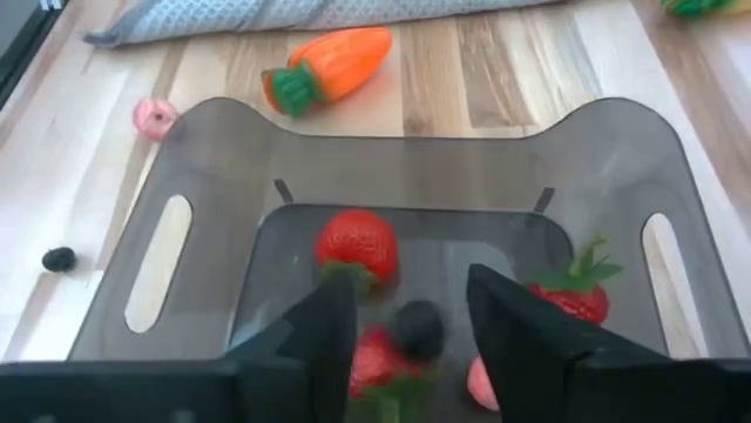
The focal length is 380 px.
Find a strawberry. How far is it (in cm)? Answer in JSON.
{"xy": [356, 244], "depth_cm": 17.3}
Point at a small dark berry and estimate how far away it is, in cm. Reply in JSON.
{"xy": [418, 329], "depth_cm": 18.6}
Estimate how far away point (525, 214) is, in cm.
20.9
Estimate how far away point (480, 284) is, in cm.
9.3
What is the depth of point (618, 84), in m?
0.248
